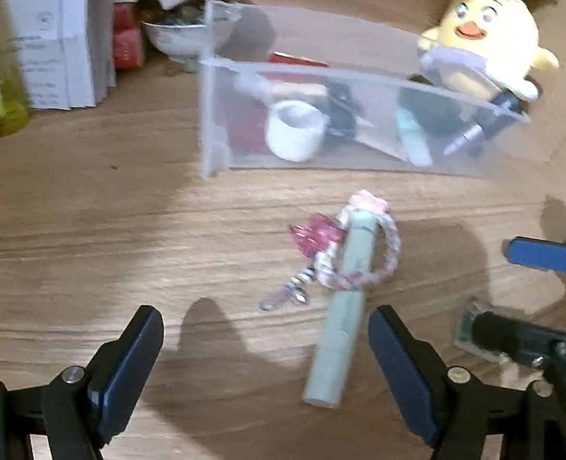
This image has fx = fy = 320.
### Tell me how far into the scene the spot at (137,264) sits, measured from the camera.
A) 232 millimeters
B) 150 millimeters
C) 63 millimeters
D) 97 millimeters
B

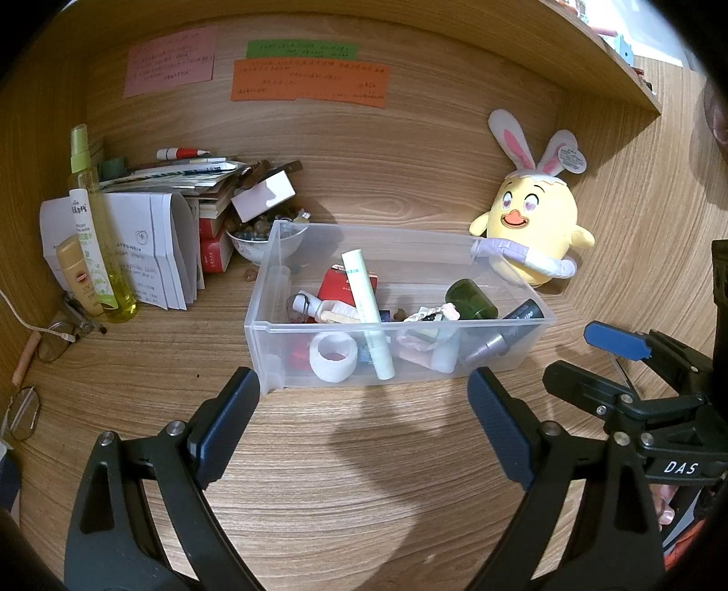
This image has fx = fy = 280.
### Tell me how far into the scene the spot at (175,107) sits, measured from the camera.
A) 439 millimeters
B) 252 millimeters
B

